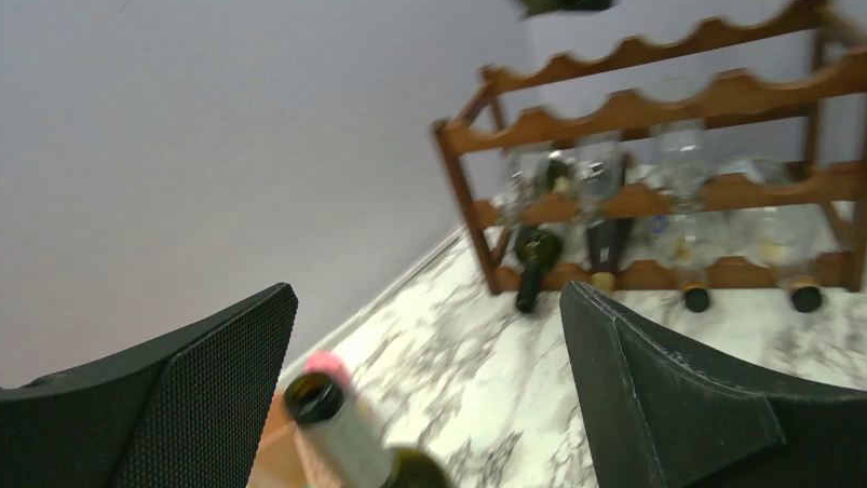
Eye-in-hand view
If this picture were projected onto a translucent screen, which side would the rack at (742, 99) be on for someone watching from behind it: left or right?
left

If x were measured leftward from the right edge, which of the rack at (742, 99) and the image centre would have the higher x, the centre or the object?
the centre

